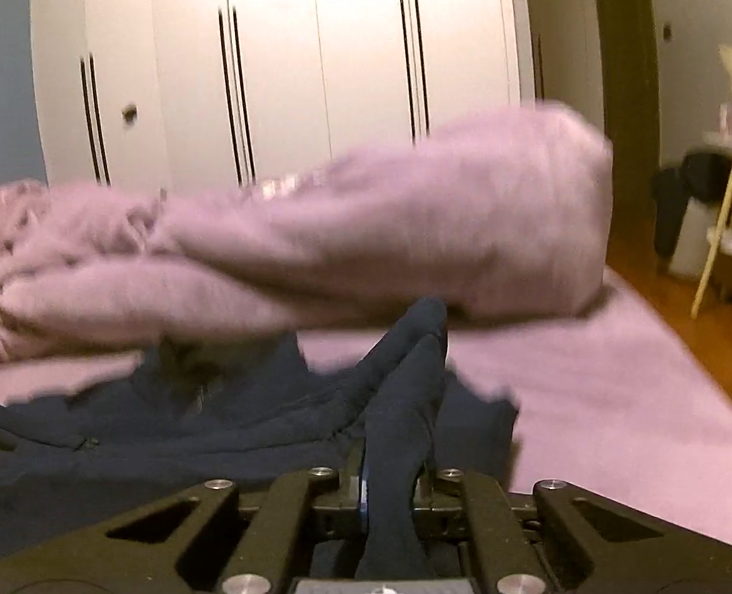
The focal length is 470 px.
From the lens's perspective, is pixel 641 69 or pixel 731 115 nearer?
pixel 731 115

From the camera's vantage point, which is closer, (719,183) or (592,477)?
(592,477)

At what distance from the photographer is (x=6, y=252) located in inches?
33.61

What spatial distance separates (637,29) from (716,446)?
331.6 centimetres

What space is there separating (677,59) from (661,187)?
971 mm

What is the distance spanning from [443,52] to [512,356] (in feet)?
5.873

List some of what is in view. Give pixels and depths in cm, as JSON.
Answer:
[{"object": "wooden floor", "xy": [722, 355], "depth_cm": 125.2}]

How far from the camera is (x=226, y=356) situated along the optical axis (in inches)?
19.82

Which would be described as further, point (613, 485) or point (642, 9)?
point (642, 9)

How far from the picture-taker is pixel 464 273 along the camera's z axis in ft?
1.708

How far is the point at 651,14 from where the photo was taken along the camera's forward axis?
2163mm

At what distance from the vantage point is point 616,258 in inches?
87.18

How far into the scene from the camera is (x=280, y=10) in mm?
1792

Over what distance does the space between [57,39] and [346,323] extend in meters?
2.518

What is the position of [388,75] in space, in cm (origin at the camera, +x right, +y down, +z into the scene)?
(9.2, -98.5, 189.4)

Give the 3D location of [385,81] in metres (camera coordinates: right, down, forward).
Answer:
(0.078, -0.961, 1.906)

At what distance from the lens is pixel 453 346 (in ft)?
1.652

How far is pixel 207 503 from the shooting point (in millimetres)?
79
